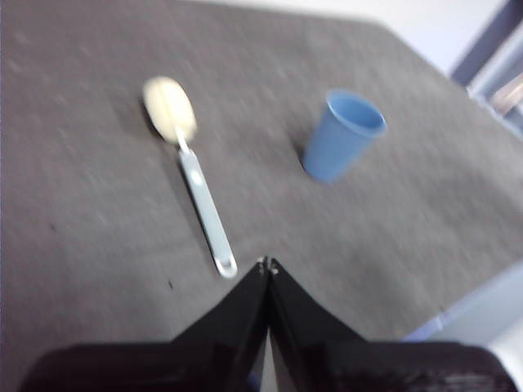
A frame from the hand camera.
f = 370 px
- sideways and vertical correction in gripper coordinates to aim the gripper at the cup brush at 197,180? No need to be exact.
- You'd move 8 centimeters to the left and 6 centimeters down.
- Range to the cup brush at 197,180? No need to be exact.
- It's about 42 centimeters away.
